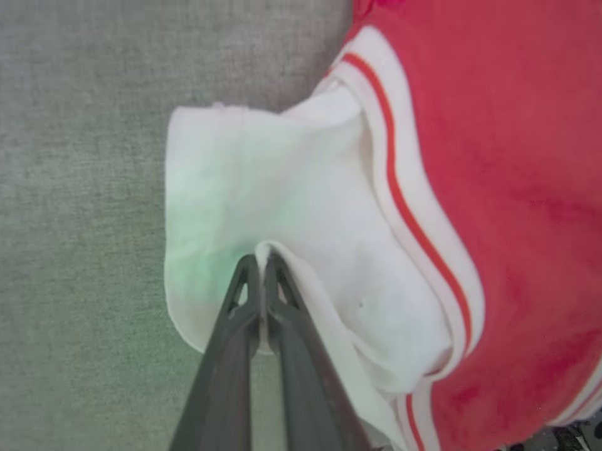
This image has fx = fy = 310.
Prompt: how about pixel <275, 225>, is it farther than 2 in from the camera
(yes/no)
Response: Yes

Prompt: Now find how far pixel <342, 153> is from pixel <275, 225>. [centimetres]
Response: In the real scene, pixel <275, 225> and pixel <342, 153> are separated by 3.4 cm, point to point.

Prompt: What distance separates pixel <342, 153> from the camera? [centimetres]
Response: Pixel <342, 153> has a depth from the camera of 10.6 cm.

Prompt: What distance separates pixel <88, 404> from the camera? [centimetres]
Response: In this image, the depth of pixel <88, 404> is roughly 10.7 cm.

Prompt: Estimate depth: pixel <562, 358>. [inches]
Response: Looking through the camera, pixel <562, 358> is about 5.5 in away.

